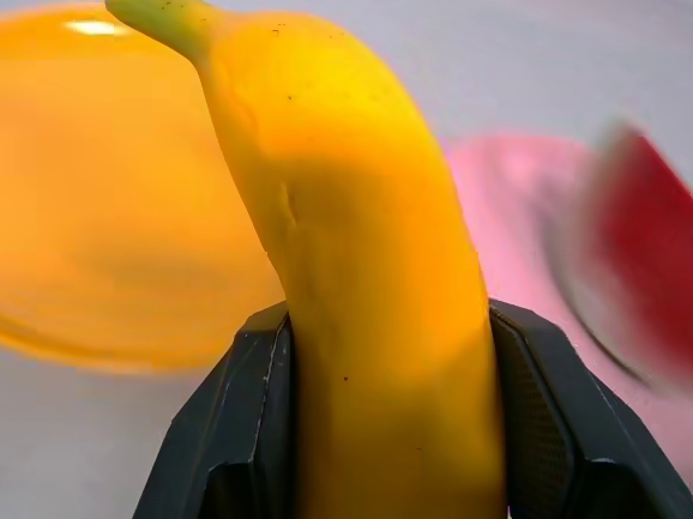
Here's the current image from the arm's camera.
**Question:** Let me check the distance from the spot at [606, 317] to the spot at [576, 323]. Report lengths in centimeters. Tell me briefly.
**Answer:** 1.3 centimeters

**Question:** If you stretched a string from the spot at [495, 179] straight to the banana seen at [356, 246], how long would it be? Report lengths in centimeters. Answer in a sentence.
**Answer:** That's roughly 21.5 centimeters.

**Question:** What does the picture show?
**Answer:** A black gripper holds a yellow banana above a pale surface, with an orange plate on the left and a blurry red, white-edged object on something pink on the right.

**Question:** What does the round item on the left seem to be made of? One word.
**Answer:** Plastic

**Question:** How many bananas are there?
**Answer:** There is one banana.

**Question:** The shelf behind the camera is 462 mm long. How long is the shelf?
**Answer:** 462 mm long

